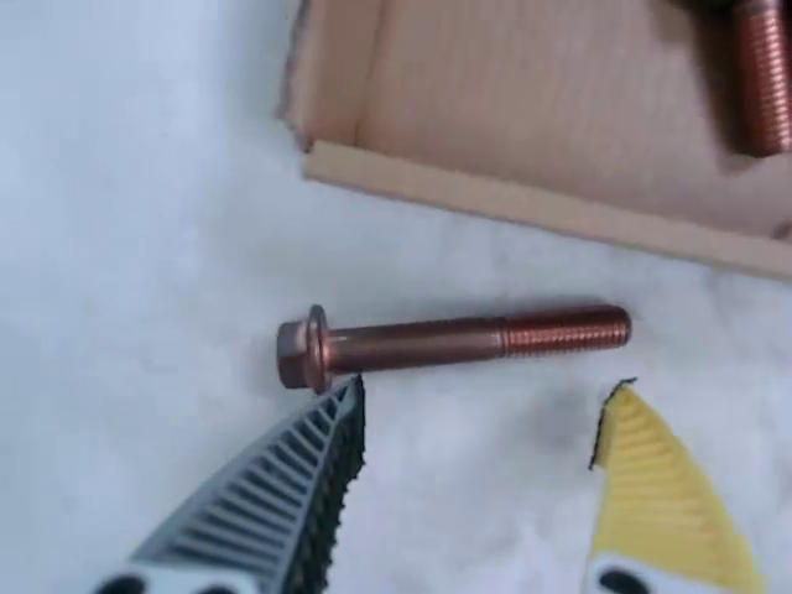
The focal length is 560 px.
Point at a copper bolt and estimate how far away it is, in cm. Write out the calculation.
Location: (452, 344)
Edges: (276, 349), (614, 348)
Size in pixels = sqrt((614 - 276)^2 + (349 - 348)^2) = 338 px
Real size ≈ 9.6 cm
Depth = focal length * real size / size in pixels = 560 * 9.6 / 338 = 15.9 cm
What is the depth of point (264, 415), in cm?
15.7
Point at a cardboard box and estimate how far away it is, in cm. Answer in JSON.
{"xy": [532, 210], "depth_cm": 12.8}
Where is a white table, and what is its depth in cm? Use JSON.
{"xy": [135, 187], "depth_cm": 14.6}
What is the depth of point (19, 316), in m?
0.145
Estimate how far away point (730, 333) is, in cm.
17.7
